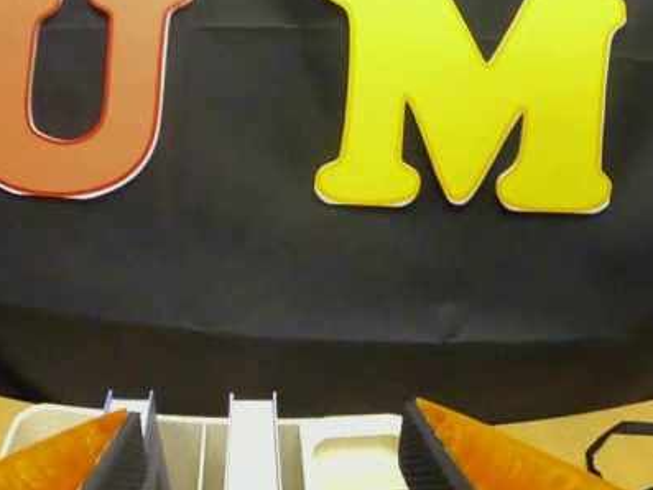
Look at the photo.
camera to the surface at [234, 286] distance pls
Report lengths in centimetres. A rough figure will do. Approx. 56 centimetres.
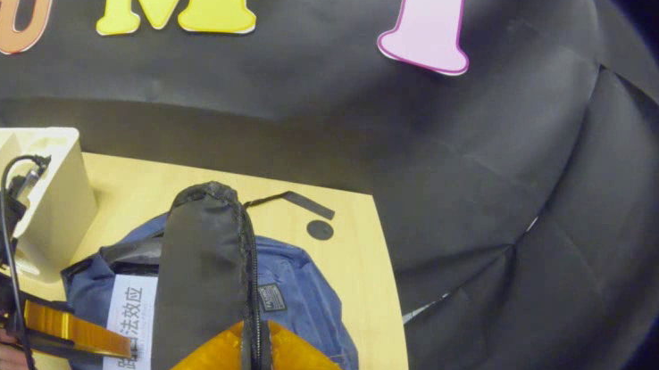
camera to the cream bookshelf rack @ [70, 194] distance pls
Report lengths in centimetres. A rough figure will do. Approx. 36 centimetres.
